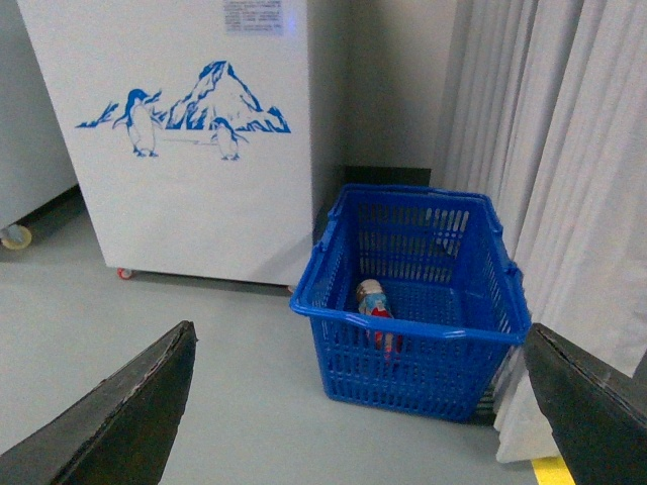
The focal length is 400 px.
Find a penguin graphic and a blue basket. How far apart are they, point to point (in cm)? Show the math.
Penguin graphic: pixel (225, 136), depth ≈ 73.8 cm
Blue basket: pixel (430, 243), depth ≈ 92.3 cm
Offset across the image ≈ 46.5 cm
Depth offset = 92.3 - 73.8 = 18.5 cm
Straight-line distance = √(offset across the image² + depth offset²) = √(46.5² + 18.5²) = 50.0 cm
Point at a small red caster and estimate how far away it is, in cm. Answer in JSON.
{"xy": [124, 273], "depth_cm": 97.1}
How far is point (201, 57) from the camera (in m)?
0.67
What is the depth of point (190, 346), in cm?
9.7
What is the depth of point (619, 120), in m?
0.36
